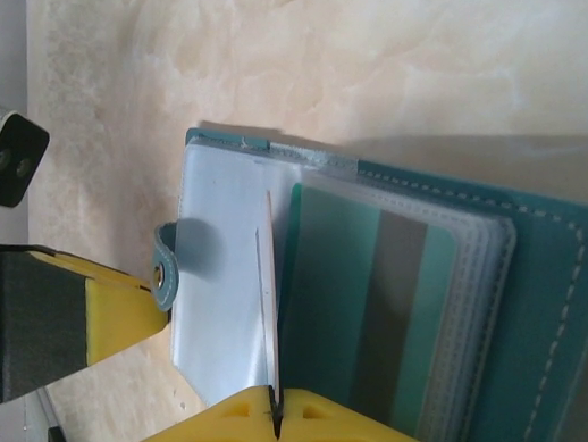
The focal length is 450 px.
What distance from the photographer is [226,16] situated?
16.9 centimetres

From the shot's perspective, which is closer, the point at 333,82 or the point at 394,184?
the point at 394,184

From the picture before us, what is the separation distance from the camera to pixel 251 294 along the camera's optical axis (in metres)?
0.14

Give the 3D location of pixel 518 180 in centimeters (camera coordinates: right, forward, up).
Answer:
(4.3, 8.8, 0.8)

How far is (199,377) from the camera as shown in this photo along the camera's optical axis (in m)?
0.17

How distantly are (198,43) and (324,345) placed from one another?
0.14 meters

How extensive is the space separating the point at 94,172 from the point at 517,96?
28.5 cm

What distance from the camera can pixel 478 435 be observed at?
84 mm

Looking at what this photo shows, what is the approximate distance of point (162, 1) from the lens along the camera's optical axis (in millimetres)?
212

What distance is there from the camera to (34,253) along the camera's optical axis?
18.1 cm

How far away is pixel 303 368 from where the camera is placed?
0.12 meters

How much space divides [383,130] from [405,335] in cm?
5.1

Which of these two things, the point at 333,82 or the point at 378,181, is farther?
the point at 333,82

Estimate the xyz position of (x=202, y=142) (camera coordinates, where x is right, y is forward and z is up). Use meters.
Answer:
(-0.035, 0.169, 0.029)

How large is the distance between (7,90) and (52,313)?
49.0 cm

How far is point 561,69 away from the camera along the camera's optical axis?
0.270 ft

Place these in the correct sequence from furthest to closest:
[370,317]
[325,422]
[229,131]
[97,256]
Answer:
[97,256]
[229,131]
[370,317]
[325,422]

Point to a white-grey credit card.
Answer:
(271, 297)
